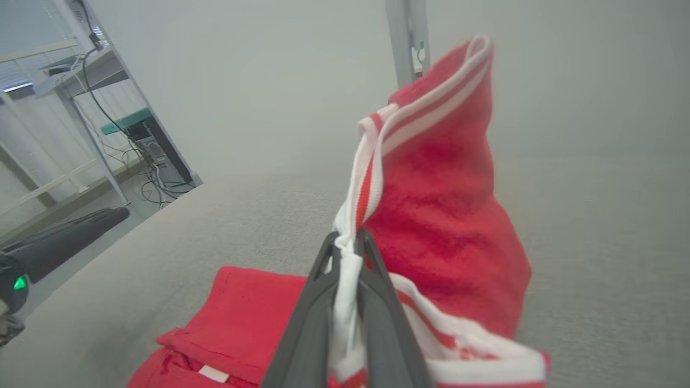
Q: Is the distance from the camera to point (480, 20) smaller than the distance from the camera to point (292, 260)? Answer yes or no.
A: no
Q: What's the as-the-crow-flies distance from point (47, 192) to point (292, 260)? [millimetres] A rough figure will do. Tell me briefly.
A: The distance of point (47, 192) from point (292, 260) is about 2687 mm.
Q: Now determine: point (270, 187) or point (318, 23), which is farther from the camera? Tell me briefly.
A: Between point (270, 187) and point (318, 23), the one lying at greater depth is point (318, 23).
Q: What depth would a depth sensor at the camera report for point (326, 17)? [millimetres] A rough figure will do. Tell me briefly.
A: In this image, the depth of point (326, 17) is roughly 596 mm.
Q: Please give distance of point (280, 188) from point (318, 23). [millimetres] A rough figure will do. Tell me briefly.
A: From point (280, 188) to point (318, 23) it is 429 mm.
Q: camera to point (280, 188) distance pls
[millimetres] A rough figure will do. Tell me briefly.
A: The camera is separated from point (280, 188) by 470 mm.
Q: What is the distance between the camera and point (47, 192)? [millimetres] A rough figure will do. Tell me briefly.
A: The distance from the camera to point (47, 192) is 1887 mm.
